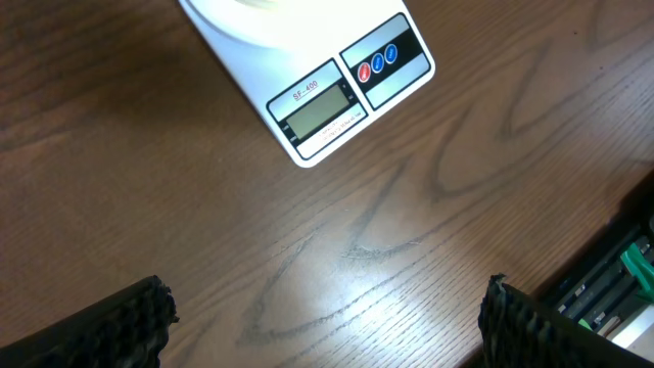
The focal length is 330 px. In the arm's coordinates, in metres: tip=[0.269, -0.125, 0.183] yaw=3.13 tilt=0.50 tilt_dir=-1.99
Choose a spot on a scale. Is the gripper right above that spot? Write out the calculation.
Scale: pixel (325, 60)
Spot straight below the gripper: (281, 224)
Gap right in the picture: about 0.031 m
Gap up in the picture: about 0.132 m
Picture right, in the arm's axes = (cos(yaw), sin(yaw)) = (cos(3.13), sin(3.13)) = (-1.000, 0.012)
Picture up, in the arm's axes = (-sin(yaw), cos(yaw)) = (-0.012, -1.000)
Move = gap right * picture right + gap up * picture up = 0.031 * (-1.000, 0.012) + 0.132 * (-0.012, -1.000) = (-0.033, -0.132) m
Goal = tip + move = (0.269, -0.125) + (-0.033, -0.132) = (0.236, -0.257) m
Length of the move = sqrt((-0.033)^2 + (-0.132)^2) = 0.136 m
Lined up (within 0.02 m)? 0.136 >= 0.02, so no
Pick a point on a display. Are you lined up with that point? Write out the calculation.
Display: pixel (321, 108)
Spot straight below the gripper: (281, 224)
Gap right in the picture: about 0.030 m
Gap up in the picture: about 0.094 m
Picture right, in the arm's axes = (cos(yaw), sin(yaw)) = (cos(3.13), sin(3.13)) = (-1.000, 0.012)
Picture up, in the arm's axes = (-sin(yaw), cos(yaw)) = (-0.012, -1.000)
Move = gap right * picture right + gap up * picture up = 0.030 * (-1.000, 0.012) + 0.094 * (-0.012, -1.000) = (-0.031, -0.094) m
Goal = tip + move = (0.269, -0.125) + (-0.031, -0.094) = (0.238, -0.219) m
Length of the move = sqrt((-0.031)^2 + (-0.094)^2) = 0.099 m
Lined up (within 0.02 m)? 0.099 >= 0.02, so no
